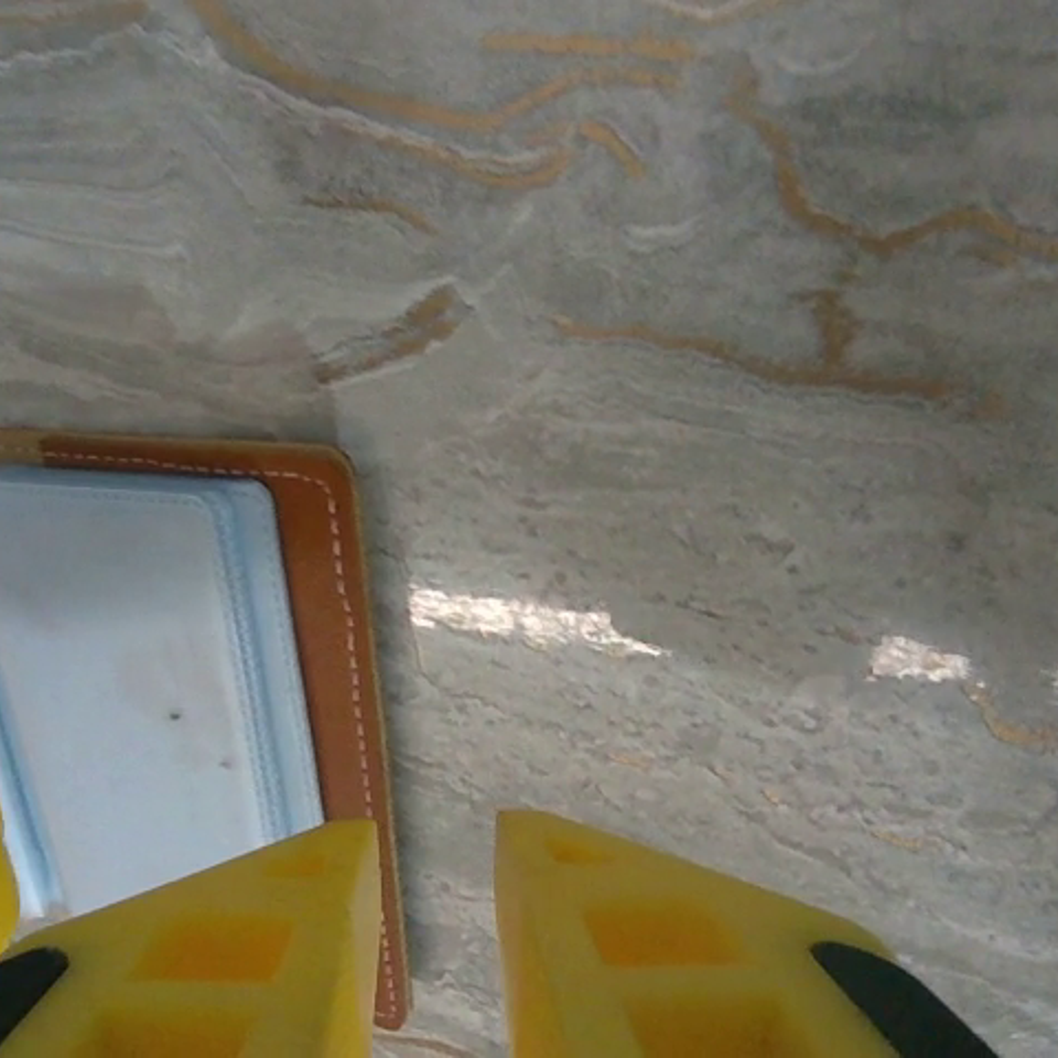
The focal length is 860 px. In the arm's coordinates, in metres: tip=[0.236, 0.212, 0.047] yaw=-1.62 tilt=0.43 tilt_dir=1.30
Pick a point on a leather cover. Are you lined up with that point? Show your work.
Leather cover: at (309, 483)
Going straight down, the gripper lands at: (535, 698)
Error right in the image ≈ -0.030 m
Error up in the image ≈ 0.033 m
Image right, in the arm's axes = (cos(yaw), sin(yaw)) = (cos(-1.62), sin(-1.62)) = (-0.049, -0.999)
Image up, in the arm's axes = (-sin(yaw), cos(yaw)) = (0.999, -0.049)
Move = error right × image right + error up × image up = -0.030 × (-0.049, -0.999) + 0.033 × (0.999, -0.049) = (0.034, 0.028) m
Target = tip + move = (0.236, 0.212) + (0.034, 0.028) = (0.270, 0.240) m
Distance to move = √(0.034² + 0.028²) = 0.044 m
Lined up (within 0.02 m)? 0.044 ≥ 0.02, so no
